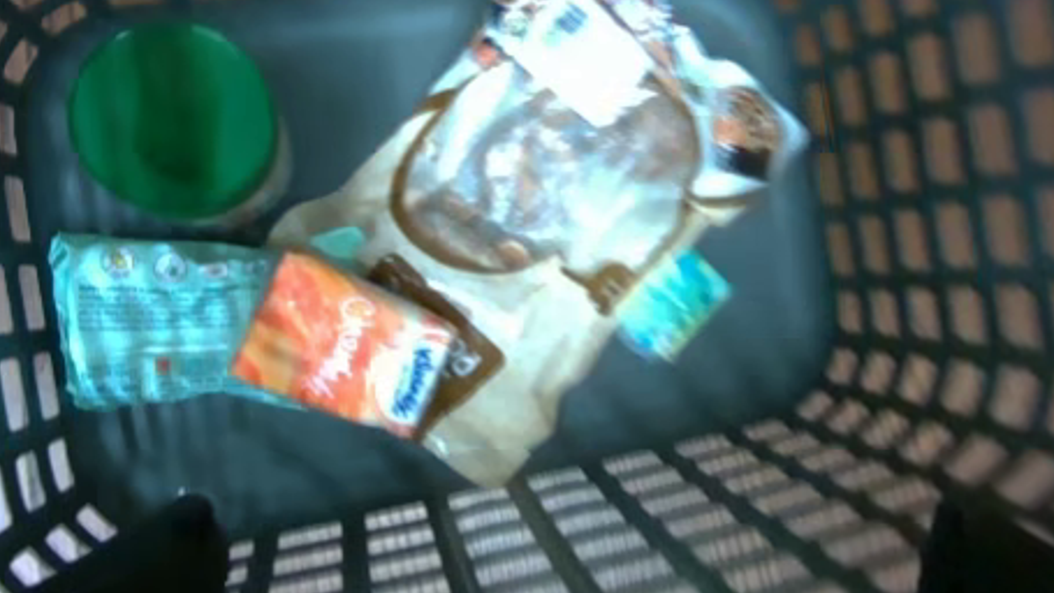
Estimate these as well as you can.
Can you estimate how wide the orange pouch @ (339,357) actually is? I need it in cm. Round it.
About 5 centimeters.
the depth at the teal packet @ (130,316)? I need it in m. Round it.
About 0.30 meters.
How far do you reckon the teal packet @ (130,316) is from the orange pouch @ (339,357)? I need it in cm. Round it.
About 9 centimeters.
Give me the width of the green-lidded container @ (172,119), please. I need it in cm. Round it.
About 7 centimeters.
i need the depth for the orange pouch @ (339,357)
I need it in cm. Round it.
About 28 centimeters.
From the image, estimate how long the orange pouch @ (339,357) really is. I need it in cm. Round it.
About 7 centimeters.
